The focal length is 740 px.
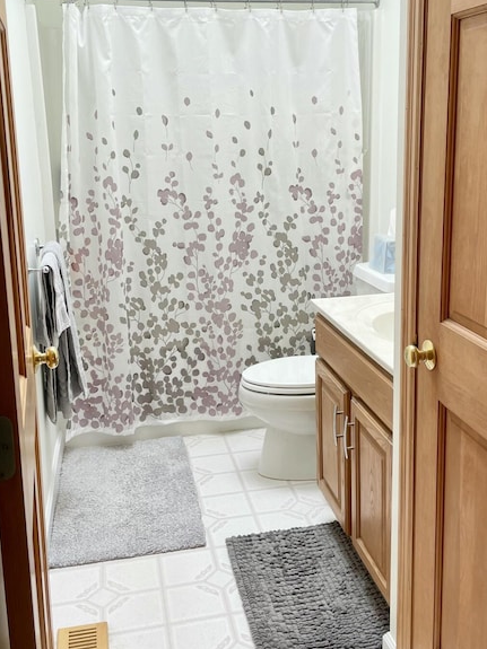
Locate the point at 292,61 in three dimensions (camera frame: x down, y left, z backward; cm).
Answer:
(-116, -21, -316)

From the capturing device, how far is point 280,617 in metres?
2.28

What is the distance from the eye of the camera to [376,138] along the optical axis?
332 centimetres

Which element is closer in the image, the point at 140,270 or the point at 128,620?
the point at 128,620

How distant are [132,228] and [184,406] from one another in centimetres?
88

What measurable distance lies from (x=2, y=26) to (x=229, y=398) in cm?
234

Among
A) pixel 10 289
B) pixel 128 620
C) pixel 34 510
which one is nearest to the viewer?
pixel 10 289

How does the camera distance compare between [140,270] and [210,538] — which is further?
[140,270]

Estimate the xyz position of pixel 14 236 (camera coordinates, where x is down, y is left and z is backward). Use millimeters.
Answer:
(-156, 404, -1304)

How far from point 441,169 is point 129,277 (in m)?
2.01

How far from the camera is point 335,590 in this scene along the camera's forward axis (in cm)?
238

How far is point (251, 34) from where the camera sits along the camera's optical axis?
10.2ft

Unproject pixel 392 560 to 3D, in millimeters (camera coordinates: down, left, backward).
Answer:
(615, -391, -1976)

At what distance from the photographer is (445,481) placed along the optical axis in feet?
5.29

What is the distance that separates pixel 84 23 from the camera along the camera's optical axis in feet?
9.74

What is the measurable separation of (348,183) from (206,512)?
1.56 m

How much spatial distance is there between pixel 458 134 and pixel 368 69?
6.63ft

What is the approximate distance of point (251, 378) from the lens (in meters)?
3.02

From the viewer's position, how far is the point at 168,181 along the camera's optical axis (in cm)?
318

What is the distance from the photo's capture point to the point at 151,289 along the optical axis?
3301 mm

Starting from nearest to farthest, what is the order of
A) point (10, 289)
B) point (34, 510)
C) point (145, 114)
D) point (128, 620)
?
point (10, 289)
point (34, 510)
point (128, 620)
point (145, 114)

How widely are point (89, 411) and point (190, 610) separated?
1.24 m

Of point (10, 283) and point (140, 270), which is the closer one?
point (10, 283)
